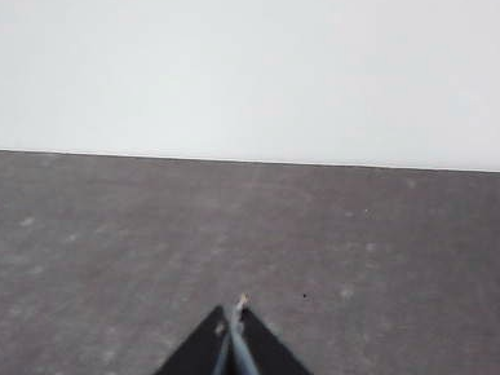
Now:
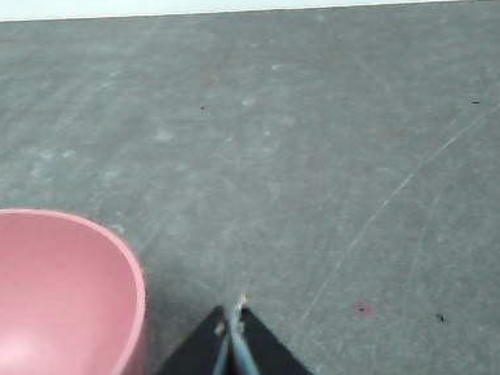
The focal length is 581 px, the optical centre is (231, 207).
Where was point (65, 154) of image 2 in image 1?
hidden
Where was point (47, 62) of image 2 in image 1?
[160, 215]
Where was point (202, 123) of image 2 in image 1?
[304, 314]
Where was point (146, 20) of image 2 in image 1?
[246, 167]
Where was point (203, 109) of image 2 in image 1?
[305, 295]
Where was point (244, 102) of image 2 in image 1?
[343, 292]
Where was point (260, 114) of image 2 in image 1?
[358, 309]
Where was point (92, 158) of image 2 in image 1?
hidden
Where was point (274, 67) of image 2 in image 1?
[369, 247]
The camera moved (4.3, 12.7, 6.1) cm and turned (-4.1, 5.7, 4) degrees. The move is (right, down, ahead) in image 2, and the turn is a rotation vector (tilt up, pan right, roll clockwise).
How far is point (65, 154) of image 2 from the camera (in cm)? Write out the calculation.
Same point in image 1: hidden, so can't triangulate
Depth by eye: about 46.0 cm
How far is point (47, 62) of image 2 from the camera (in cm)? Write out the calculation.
Same point in image 1: (160, 215)
Lens distortion: small
With the camera's turn undone = (160, 215) rotated by (4.1, -5.7, -4) degrees = (100, 180)
Parallax in y = 180 - 62 = 118 px
Pixels from centre = 180 - 207 = -27 px
Depth = (focal length * move down - pixels from centre * move ahead) / parallax = (581 * 12.7 - (-27) * 6.1) / 118 = (7378.7 - (-164.7)) / 118 = 7543.4 / 118 = 63.9 cm
